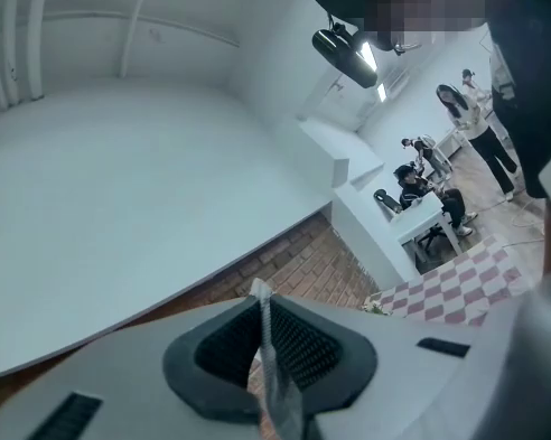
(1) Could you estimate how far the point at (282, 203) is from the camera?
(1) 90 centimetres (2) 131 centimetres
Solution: 1
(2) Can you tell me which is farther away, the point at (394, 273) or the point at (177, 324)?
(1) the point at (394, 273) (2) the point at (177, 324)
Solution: 1
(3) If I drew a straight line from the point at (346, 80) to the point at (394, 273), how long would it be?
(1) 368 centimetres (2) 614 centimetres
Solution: 1
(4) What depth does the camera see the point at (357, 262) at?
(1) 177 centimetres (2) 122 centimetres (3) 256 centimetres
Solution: 2
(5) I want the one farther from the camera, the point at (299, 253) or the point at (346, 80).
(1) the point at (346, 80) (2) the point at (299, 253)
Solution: 1
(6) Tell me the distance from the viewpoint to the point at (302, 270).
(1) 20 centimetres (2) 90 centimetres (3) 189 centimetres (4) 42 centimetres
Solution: 2
